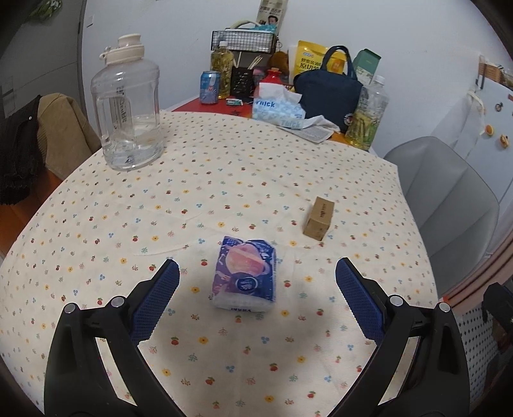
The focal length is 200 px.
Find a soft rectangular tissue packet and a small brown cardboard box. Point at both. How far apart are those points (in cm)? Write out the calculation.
Soft rectangular tissue packet: at (245, 274), depth ≈ 17.1 cm
Small brown cardboard box: at (319, 218), depth ≈ 22.5 cm
Gap in the image plane ≈ 9.7 cm
Depth gap = 22.5 - 17.1 = 5.4 cm
Distance = √(gap in the image plane² + depth gap²) = √(9.7² + 5.4²) = 11.1 cm
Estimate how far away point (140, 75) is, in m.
0.205
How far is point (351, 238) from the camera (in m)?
0.251
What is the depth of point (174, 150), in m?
0.343
